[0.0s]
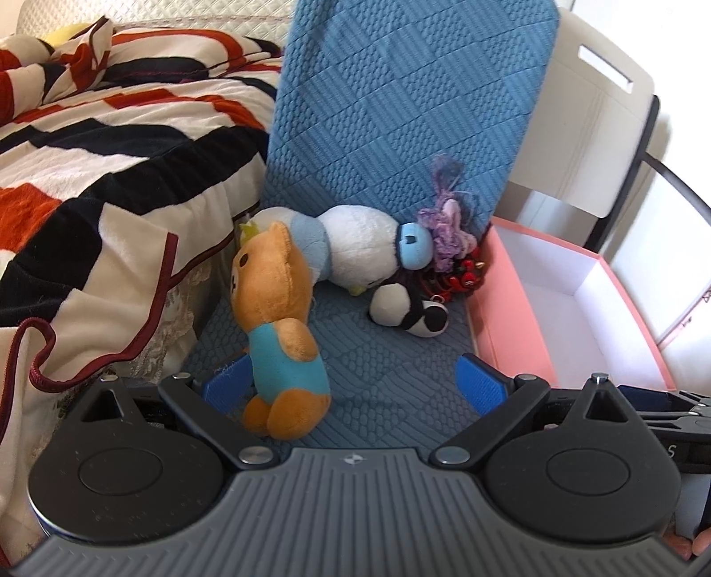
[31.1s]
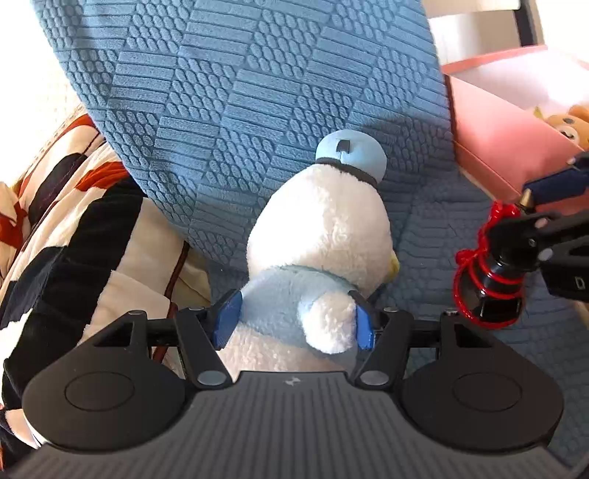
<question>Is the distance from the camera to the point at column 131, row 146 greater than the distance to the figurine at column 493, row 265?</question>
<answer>Yep.</answer>
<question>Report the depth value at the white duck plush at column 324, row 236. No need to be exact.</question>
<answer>16 cm.</answer>
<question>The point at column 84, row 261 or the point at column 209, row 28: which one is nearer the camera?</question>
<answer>The point at column 209, row 28.</answer>
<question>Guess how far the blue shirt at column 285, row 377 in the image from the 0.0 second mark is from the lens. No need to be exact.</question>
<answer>31 cm.</answer>
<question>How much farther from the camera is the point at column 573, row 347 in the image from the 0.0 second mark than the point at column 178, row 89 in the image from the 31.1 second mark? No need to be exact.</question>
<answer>31 cm.</answer>
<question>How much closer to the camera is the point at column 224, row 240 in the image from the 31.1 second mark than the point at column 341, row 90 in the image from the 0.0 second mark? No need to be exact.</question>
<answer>8 cm.</answer>
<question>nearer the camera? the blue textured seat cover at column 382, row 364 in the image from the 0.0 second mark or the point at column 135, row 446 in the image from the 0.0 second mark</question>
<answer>The point at column 135, row 446 in the image from the 0.0 second mark.</answer>
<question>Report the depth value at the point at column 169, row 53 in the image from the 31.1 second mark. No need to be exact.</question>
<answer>20 cm.</answer>
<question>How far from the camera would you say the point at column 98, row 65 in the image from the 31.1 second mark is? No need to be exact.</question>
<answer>19 cm.</answer>
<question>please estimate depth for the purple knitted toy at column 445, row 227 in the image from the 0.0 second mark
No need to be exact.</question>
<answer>46 cm.</answer>
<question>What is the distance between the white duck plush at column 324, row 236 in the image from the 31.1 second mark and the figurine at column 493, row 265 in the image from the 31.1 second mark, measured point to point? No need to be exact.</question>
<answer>11 cm.</answer>
